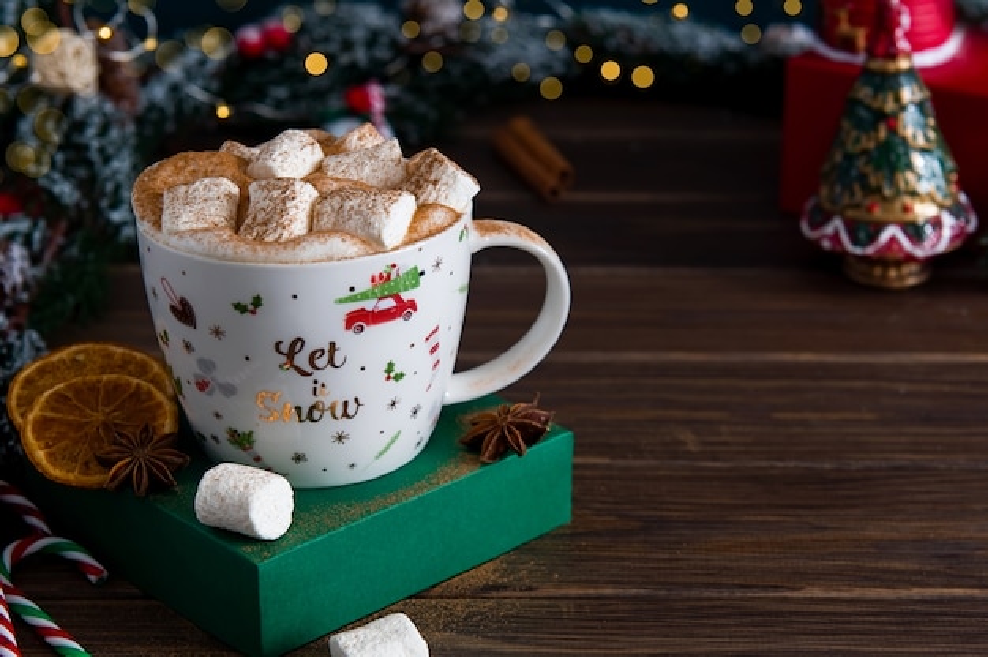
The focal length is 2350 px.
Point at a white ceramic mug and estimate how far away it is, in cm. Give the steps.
Pixel: (333, 348)
Edge pixels: (169, 367), (567, 316)
Size in pixels = √((567 − 169)² + (367 − 316)²) = 401 px
Physical size ≈ 11.1 cm
Depth = focal length × physical size ÷ size in pixels = 2350 × 11.1 ÷ 401 = 65.0 cm
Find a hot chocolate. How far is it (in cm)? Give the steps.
Pixel: (300, 196)
Edge pixels: (133, 206), (477, 190)
Size in pixels = √((477 − 133)² + (206 − 190)²) = 344 px
Physical size ≈ 9.5 cm
Depth = focal length × physical size ÷ size in pixels = 2350 × 9.5 ÷ 344 = 64.9 cm
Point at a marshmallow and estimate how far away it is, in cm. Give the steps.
Pixel: (245, 501)
Edge pixels: (196, 490), (292, 510)
Size in pixels = √((292 − 196)² + (510 − 490)²) = 98 px
Physical size ≈ 2.7 cm
Depth = focal length × physical size ÷ size in pixels = 2350 × 2.7 ÷ 98 = 64.7 cm
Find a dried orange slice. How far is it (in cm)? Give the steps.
Pixel: (90, 424)
Edge pixels: (24, 452), (163, 394)
Size in pixels = √((163 − 24)² + (452 − 394)²) = 151 px
Physical size ≈ 4.4 cm
Depth = focal length × physical size ÷ size in pixels = 2350 × 4.4 ÷ 151 = 68.5 cm
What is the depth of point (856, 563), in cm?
69.5
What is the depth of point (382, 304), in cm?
64.0
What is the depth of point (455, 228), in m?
0.652
